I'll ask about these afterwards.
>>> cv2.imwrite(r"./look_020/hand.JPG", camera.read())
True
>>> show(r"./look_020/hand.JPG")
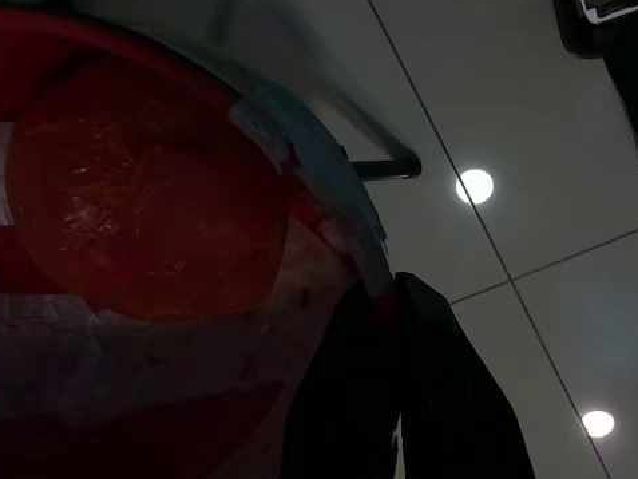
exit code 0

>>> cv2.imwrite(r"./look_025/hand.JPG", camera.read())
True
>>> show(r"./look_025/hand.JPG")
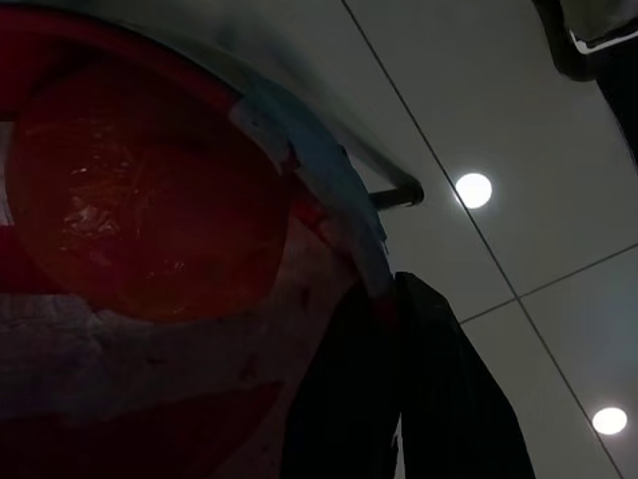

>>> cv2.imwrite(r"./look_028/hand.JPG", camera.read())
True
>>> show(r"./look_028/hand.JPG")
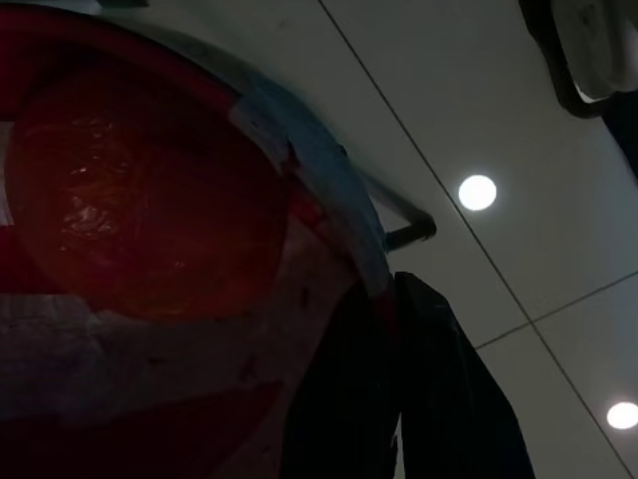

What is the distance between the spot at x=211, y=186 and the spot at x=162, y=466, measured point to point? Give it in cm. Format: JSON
{"value_cm": 7.7}
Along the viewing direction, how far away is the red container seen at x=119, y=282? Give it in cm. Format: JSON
{"value_cm": 15.0}
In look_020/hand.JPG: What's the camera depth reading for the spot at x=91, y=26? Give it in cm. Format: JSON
{"value_cm": 8.7}
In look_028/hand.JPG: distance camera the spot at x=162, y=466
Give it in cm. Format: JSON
{"value_cm": 14.6}
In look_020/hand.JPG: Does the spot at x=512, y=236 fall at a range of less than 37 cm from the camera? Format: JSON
{"value": false}
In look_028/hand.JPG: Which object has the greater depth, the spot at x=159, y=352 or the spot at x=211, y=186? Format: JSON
{"value": "spot at x=159, y=352"}
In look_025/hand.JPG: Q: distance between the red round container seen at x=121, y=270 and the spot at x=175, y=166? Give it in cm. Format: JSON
{"value_cm": 4.0}
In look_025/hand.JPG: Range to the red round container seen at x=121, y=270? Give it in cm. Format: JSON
{"value_cm": 16.3}
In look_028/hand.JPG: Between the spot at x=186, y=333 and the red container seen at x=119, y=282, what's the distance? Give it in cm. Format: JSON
{"value_cm": 2.3}
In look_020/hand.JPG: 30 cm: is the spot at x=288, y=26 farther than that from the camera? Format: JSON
{"value": true}
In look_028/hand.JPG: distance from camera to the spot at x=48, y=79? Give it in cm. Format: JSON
{"value_cm": 11.9}
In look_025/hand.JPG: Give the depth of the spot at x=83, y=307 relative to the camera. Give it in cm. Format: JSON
{"value_cm": 17.1}
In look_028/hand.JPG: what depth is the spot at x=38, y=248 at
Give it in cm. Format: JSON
{"value_cm": 15.0}
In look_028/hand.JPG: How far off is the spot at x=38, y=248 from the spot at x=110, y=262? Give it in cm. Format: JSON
{"value_cm": 2.1}
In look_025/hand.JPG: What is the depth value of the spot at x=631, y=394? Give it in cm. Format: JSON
{"value_cm": 80.1}
